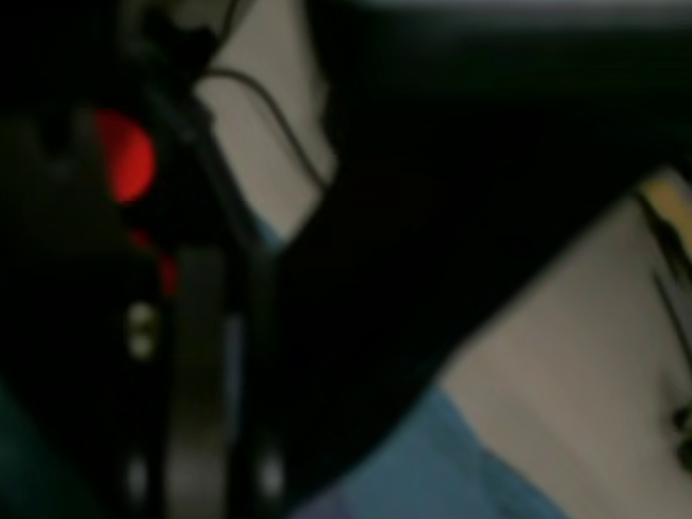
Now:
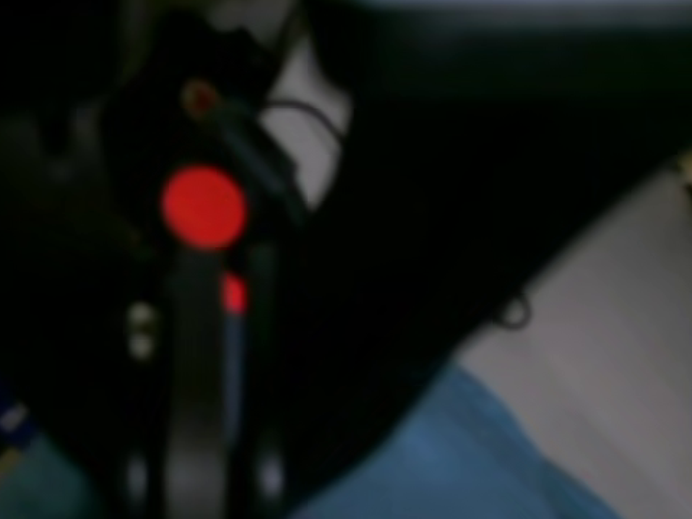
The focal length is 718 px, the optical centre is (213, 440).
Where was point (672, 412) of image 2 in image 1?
[617, 413]
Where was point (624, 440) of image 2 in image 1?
[569, 437]
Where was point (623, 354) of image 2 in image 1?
[570, 355]
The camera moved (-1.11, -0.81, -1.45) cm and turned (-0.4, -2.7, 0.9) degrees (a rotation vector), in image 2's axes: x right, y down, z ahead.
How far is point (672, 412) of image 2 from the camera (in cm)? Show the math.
Match in image 1: (617, 413)
Lens distortion: too large to triangulate
Depth ~ 51.1 cm
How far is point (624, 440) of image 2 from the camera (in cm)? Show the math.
Match in image 1: (569, 437)
Lens distortion: too large to triangulate
Depth ~ 43.5 cm
